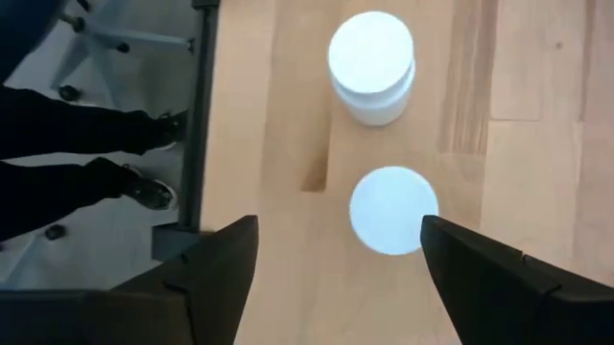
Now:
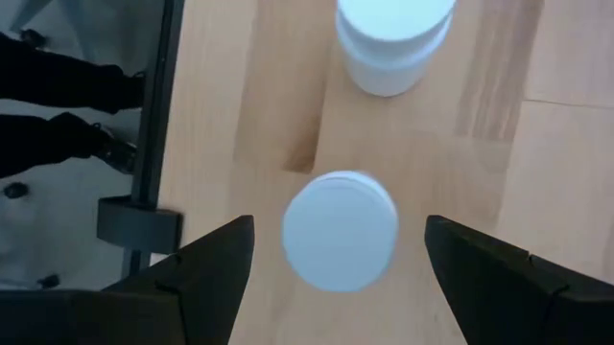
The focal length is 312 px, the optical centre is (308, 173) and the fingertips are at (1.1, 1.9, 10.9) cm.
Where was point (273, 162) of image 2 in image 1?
[292, 185]
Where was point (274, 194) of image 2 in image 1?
[295, 211]
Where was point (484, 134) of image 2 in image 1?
[462, 149]
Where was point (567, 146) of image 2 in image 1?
[530, 154]
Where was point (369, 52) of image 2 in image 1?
[358, 99]
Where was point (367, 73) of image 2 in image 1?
[361, 112]
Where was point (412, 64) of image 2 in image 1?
[393, 103]
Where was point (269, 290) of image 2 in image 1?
[294, 291]
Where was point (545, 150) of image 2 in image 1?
[513, 159]
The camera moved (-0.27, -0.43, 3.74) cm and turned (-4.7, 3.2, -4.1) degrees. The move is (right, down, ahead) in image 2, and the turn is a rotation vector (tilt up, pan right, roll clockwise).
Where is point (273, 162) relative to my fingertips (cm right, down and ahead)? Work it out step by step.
In image 1: (292, 185)
Lens distortion: small
Corrected for the turn = (292, 185) rotated by (4.7, -3.2, 4.1) degrees = (275, 158)
Parallax in y = 158 − 162 = -4 px, too small to triangulate
Depth by eye ≈ 17.2 cm
Right of the camera = (x − centre x) × depth / focal length = (273 − 308) × 17.2 / 312 = -1.9 cm
Down from the camera = (y − centre y) × depth / focal length = (162 − 173) × 17.2 / 312 = -0.6 cm
Offset = (right, down, depth) − fingertips = (-1.9, -0.6, 17.2) − (1.1, 1.9, 10.9) = (-3.0, -2.5, 6.3) cm
Is that point where the fingertips would close? no
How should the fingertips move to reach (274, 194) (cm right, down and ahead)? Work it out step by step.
In image 1: (295, 211)
Lens distortion: small
Corrected for the turn = (295, 211) rotated by (4.7, -3.2, 4.1) degrees = (276, 184)
Parallax in y = 184 − 194 = -10 px
Pixels from centre = 184 − 173 = 11 px
Depth = (focal length × move down − pixels from centre × move ahead) / parallax = (312 × (-0.43) − 11 × 3.74) / (-10) = (-134.16 − 41.14) / (-10) = -175.3 / (-10) = 17.5 cm
Right of the camera = (x − centre x) × depth / focal length = (274 − 308) × 17.5 / 312 = -1.9 cm
Down from the camera = (y − centre y) × depth / focal length = (194 − 173) × 17.5 / 312 = 1.2 cm
Offset = (right, down, depth) − fingertips = (-1.9, 1.2, 17.5) − (1.1, 1.9, 10.9) = (-3.0, -0.7, 6.6) cm
Is that point where the fingertips would close? no
